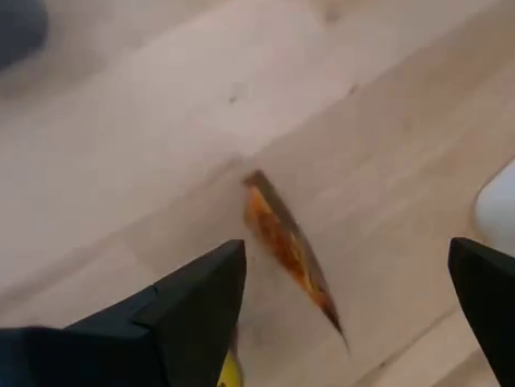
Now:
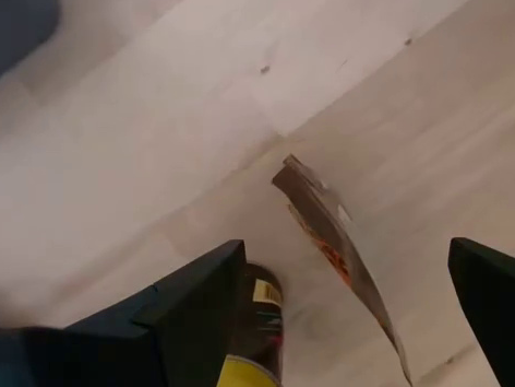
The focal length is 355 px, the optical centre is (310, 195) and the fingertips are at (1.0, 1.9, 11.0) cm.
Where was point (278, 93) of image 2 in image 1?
[243, 121]
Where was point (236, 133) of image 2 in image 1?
[203, 153]
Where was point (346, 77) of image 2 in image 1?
[301, 113]
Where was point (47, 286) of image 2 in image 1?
out of view
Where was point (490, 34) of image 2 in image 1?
[417, 89]
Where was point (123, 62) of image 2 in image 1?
[102, 84]
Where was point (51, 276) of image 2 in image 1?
[3, 280]
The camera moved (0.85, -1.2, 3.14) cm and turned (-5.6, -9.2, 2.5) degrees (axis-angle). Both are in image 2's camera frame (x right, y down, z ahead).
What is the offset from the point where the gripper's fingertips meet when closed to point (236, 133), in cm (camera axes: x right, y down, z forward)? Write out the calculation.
In image 1: (203, 153)
Lens distortion: small
With the camera's turn undone = (203, 153) rotated by (5.6, 9.2, -2.5) degrees = (259, 123)
Parallax in x = 259 - 236 = 23 px
Pixels from centre = 259 - 310 = -51 px
Depth = (focal length × move right - pixels from centre × move ahead) / parallax = (355 × 0.85 - (-51) × 3.14) / 23 = (301.75 - (-160.14)) / 23 = 461.89 / 23 = 20.1 cm
Right of the camera = (x - centre x) × depth / focal length = (236 - 310) × 20.1 / 355 = -4.2 cm
Down from the camera = (y - centre y) × depth / focal length = (133 - 195) × 20.1 / 355 = -3.5 cm
Offset = (right, down, depth) - fingertips = (-4.2, -3.5, 20.1) - (1.0, 1.9, 11.0) = (-5.2, -5.4, 9.1) cm
If I closed now, would that point be between the fingertips? no
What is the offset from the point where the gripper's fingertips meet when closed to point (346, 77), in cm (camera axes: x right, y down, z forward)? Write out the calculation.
In image 1: (301, 113)
Lens distortion: small
With the camera's turn undone = (301, 113) rotated by (5.6, 9.2, -2.5) degrees = (354, 74)
Parallax in x = 354 - 346 = 8 px, too small to triangulate
Depth by eye ≈ 20.8 cm
Right of the camera = (x - centre x) × depth / focal length = (346 - 310) × 20.8 / 355 = 2.1 cm
Down from the camera = (y - centre y) × depth / focal length = (77 - 195) × 20.8 / 355 = -6.9 cm
Offset = (right, down, depth) - fingertips = (2.1, -6.9, 20.8) - (1.0, 1.9, 11.0) = (1.1, -8.8, 9.8) cm
If I closed now, would that point be between the fingertips? no
